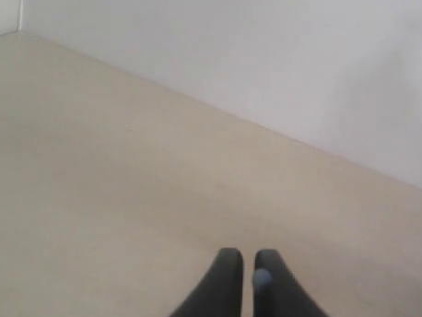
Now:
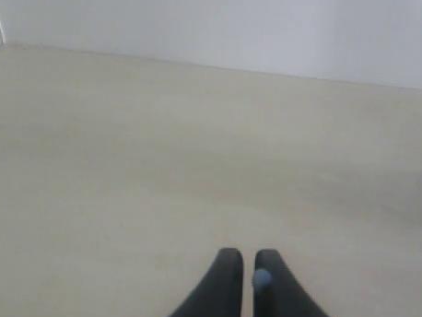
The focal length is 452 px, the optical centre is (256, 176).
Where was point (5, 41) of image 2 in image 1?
[21, 29]
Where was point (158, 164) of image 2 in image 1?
[145, 193]
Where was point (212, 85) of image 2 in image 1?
[213, 126]
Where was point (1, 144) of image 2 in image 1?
out of view
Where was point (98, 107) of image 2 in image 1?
[97, 119]
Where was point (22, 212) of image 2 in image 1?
out of view
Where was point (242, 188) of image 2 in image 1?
[222, 238]
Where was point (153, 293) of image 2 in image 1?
out of view
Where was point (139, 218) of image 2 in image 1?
[113, 245]
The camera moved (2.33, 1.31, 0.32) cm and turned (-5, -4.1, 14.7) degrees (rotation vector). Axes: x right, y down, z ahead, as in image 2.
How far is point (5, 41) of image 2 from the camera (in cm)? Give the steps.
Same point in image 1: (21, 29)
Lens distortion: too large to triangulate
Depth ≈ 74.2 cm
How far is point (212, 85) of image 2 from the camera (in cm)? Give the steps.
Same point in image 1: (213, 126)
Lens distortion: small
Without the rotation = (213, 126) rotated by (5, 4.1, -14.7) degrees = (228, 95)
Disparity in x = 228 − 212 = 16 px
Pixels from centre = 228 − 256 = -28 px
Depth = (focal length × move right − pixels from centre × move ahead) / disparity = (452 × 2.33 − (-28) × 0.32) / 16 = (1053.16 − (-8.96)) / 16 = 1062.12 / 16 = 66.4 cm
